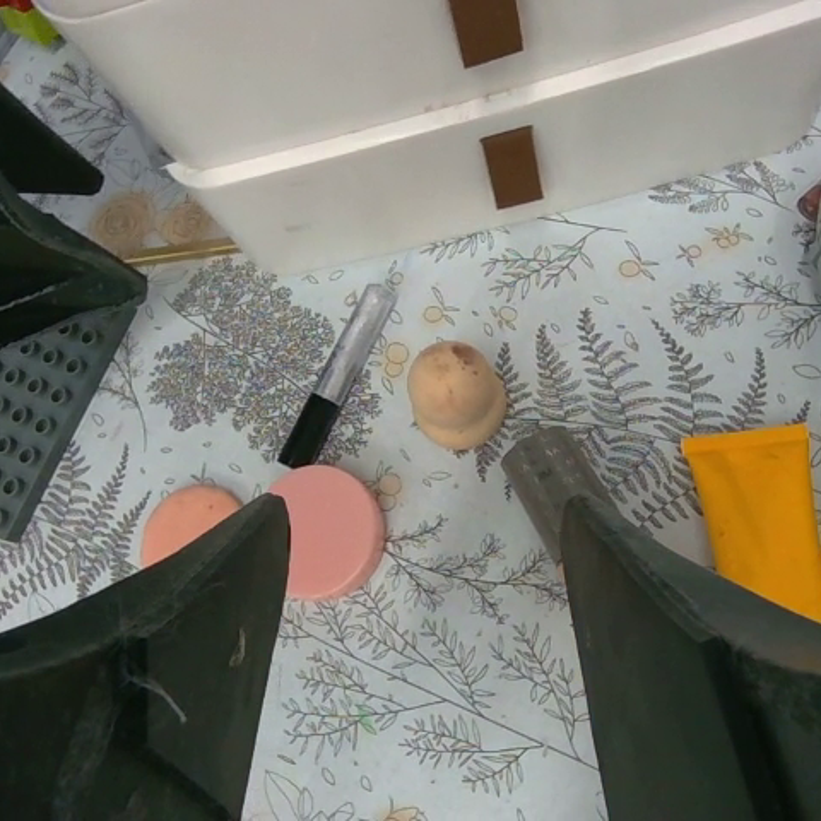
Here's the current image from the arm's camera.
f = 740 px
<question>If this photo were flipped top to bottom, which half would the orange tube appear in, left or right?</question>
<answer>right</answer>
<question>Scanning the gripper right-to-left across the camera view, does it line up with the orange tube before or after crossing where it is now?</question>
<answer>before</answer>
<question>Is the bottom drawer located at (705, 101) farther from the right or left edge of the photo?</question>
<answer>left</answer>
